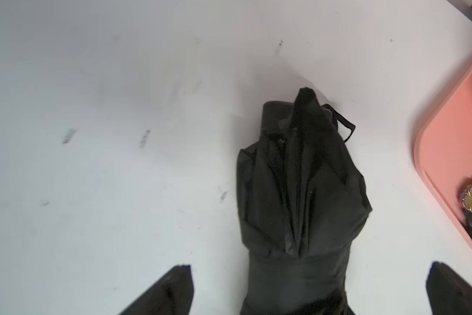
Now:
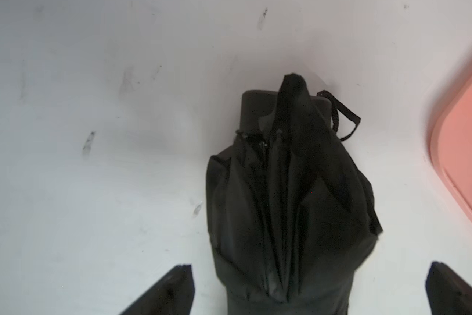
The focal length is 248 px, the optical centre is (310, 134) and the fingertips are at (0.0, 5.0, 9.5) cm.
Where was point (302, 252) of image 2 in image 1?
[311, 219]
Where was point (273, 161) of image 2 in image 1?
[290, 151]
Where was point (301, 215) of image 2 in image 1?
[311, 189]
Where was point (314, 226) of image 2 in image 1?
[321, 199]
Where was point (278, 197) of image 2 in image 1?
[294, 177]
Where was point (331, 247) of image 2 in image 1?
[333, 216]
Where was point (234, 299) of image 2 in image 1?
[256, 258]
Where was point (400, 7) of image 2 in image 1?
[387, 41]
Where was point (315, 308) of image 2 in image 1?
[320, 264]
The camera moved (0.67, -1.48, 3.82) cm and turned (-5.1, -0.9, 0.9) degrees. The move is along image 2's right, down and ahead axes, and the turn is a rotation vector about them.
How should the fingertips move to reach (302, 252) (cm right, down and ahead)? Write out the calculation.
Match in image 1: (311, 219)
Lens distortion: small
Without the rotation = (311, 219) rotated by (5.1, 0.9, -0.9) degrees = (316, 195)
Parallax in y = 195 - 252 = -57 px
Pixels from centre = 195 - 134 = 61 px
Depth = (focal length × move down - pixels from centre × move ahead) / parallax = (248 × (-1.48) - 61 × 3.82) / (-57) = (-367.04 - 233.02) / (-57) = -600.06 / (-57) = 10.5 cm
Right of the camera ≈ -0.4 cm
Down from the camera ≈ 4.7 cm
From the fingertips = (right, down, depth) - fingertips = (-0.4, 4.7, 10.5) - (0.0, 5.0, 9.5) = (-0.4, -0.3, 1.0) cm
Would closing now pinch that exact spot? maybe
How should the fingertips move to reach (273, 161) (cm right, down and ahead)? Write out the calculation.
Match in image 1: (290, 151)
Lens distortion: small
Without the rotation = (290, 151) rotated by (5.1, 0.9, -0.9) degrees = (294, 129)
Parallax in y = 129 - 161 = -32 px
Pixels from centre = 129 - 134 = -5 px
Depth = (focal length × move down - pixels from centre × move ahead) / parallax = (248 × (-1.48) - (-5) × 3.82) / (-32) = (-367.04 - (-19.1)) / (-32) = -347.94 / (-32) = 10.9 cm
Right of the camera = (x - centre x) × depth / focal length = (273 - 310) × 10.9 / 248 = -1.6 cm
Down from the camera = (y - centre y) × depth / focal length = (161 - 134) × 10.9 / 248 = 1.2 cm
From the fingertips = (right, down, depth) - fingertips = (-1.6, 1.2, 10.9) - (0.0, 5.0, 9.5) = (-1.6, -3.8, 1.4) cm
Would closing now pinch that exact spot? no
